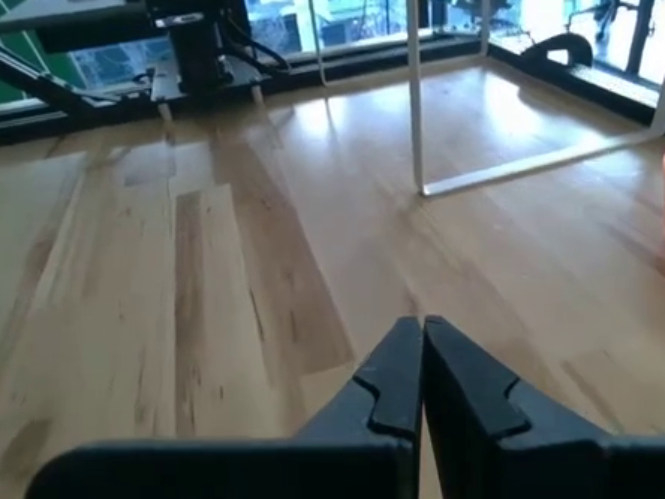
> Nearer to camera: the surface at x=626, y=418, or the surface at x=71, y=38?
The surface at x=626, y=418
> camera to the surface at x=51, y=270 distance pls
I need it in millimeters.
355 millimetres
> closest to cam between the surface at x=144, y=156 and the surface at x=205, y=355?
The surface at x=205, y=355
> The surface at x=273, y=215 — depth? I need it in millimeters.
377 millimetres
